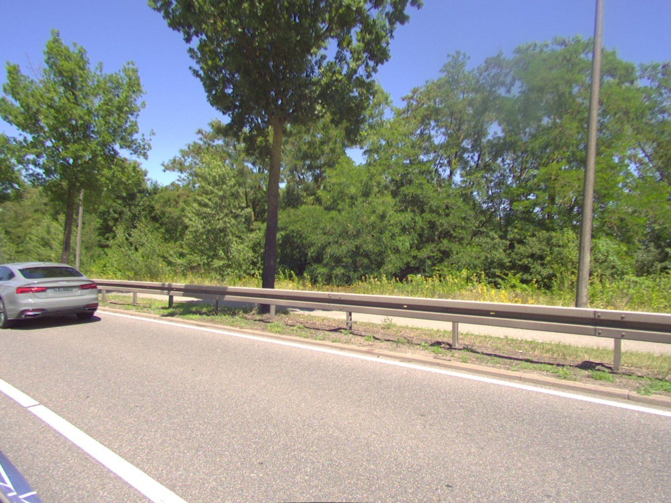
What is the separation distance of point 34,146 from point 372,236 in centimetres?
1400

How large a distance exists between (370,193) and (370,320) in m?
12.1

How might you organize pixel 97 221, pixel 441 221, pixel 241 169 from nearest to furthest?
1. pixel 441 221
2. pixel 241 169
3. pixel 97 221

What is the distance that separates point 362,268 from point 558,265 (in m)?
7.87

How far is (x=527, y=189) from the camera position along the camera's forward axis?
60.1 feet

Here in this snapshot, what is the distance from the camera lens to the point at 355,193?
19.9 metres

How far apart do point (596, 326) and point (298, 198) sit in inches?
949

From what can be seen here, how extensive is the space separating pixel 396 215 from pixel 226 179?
30.9 ft

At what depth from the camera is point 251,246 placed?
84.4 feet

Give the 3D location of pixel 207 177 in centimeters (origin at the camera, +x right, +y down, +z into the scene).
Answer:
(-697, -390, 2259)

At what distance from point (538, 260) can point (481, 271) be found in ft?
7.91

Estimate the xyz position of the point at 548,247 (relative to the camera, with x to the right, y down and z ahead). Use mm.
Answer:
(8185, -165, 16298)

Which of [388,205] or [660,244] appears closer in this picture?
[388,205]

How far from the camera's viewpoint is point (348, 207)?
68.8 feet

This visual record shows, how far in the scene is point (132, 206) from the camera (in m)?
46.7

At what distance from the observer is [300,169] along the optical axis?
28.9 m

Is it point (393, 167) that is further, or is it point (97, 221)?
point (97, 221)

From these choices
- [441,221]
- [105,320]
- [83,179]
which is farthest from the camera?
[441,221]

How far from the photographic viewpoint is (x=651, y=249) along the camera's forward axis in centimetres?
2071

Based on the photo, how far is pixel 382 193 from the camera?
73.1 feet

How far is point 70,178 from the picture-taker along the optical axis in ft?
53.2

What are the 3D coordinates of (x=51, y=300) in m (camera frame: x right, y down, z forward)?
(-5.36, 0.90, 7.79)

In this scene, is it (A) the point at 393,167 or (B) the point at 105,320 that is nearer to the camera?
(B) the point at 105,320
